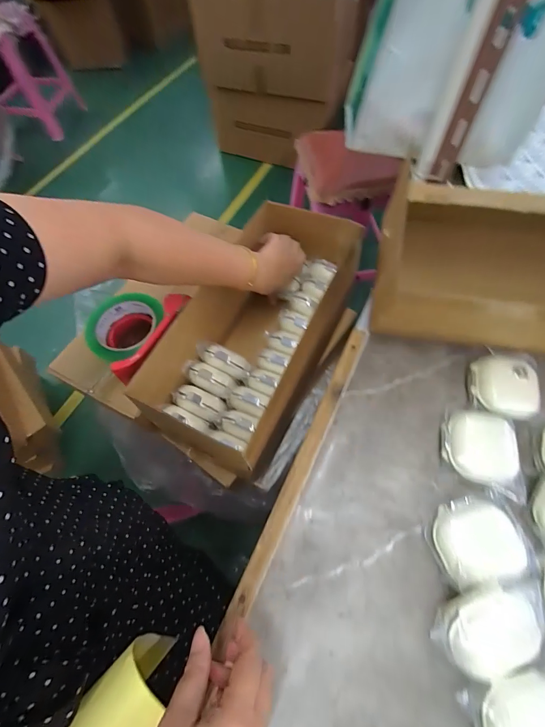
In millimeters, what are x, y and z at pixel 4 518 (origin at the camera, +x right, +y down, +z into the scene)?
(-151, 88, 190)

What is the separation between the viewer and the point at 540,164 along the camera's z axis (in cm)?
57.1

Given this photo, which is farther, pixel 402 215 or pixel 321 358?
pixel 321 358

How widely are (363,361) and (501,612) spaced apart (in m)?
0.276

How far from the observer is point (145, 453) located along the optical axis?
82.6 cm

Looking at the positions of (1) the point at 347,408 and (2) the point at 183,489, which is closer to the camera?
(1) the point at 347,408

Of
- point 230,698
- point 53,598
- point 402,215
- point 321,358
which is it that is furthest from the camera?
point 321,358

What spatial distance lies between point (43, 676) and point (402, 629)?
295mm

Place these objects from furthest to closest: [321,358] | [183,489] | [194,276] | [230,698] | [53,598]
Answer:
1. [183,489]
2. [321,358]
3. [194,276]
4. [53,598]
5. [230,698]

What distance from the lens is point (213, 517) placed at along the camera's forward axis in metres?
0.871

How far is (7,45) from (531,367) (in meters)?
2.571

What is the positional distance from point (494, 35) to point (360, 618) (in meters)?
0.611

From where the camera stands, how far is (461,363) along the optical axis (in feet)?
1.422

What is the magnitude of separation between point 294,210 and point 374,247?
2.277 ft

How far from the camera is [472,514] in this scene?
33.6 cm

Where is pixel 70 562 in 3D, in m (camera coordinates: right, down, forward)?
(-0.184, 0.181, 0.307)

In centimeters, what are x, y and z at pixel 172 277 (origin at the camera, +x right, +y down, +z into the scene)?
(-12.0, -10.4, 40.6)

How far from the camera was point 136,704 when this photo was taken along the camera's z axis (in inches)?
9.89

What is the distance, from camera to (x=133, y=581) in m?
0.392

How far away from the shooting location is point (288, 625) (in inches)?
12.76

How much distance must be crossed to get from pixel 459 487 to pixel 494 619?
11.4 centimetres

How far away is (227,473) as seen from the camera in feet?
1.644

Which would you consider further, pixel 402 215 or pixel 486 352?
pixel 486 352
